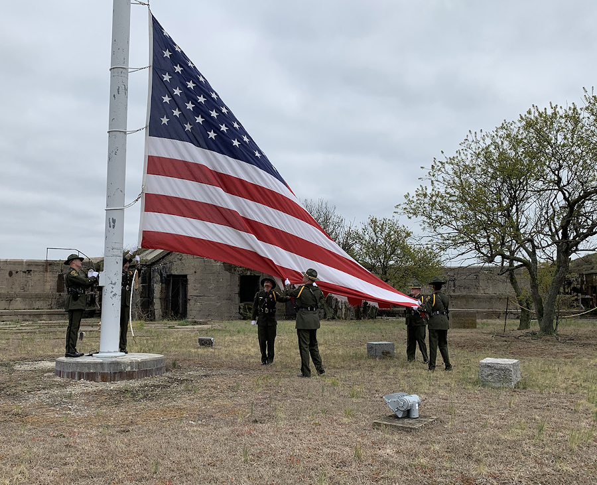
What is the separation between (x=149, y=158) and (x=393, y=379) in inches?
205

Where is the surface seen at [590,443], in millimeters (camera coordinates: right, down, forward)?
(2785, 1916, 5410)

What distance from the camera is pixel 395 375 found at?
384 inches

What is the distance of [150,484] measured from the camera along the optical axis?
13.7 feet

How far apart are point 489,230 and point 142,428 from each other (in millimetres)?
14202

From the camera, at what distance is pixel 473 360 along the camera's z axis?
12359 mm

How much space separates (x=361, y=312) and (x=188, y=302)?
9.65 m

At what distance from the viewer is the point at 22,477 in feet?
13.9

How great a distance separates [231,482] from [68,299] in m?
6.34

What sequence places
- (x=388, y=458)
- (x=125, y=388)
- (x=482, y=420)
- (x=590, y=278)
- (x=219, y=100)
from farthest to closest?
(x=590, y=278) → (x=219, y=100) → (x=125, y=388) → (x=482, y=420) → (x=388, y=458)

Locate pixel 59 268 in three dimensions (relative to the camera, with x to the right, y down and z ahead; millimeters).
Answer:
(-11742, 1270, 27875)

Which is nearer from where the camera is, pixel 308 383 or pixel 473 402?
pixel 473 402

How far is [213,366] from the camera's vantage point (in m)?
10.6

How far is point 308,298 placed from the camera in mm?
9562

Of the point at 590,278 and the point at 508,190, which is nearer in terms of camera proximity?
the point at 508,190

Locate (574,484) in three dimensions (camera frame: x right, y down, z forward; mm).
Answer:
(2101, 1846, 4328)

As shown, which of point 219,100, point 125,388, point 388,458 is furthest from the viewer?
point 219,100

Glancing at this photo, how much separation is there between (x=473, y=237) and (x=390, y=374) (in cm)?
922

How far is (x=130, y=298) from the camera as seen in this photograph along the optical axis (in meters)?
11.1

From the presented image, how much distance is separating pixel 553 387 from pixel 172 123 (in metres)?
7.19

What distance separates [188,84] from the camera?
9.22m

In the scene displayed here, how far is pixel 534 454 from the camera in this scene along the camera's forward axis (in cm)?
503

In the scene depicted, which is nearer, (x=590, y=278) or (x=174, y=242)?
(x=174, y=242)
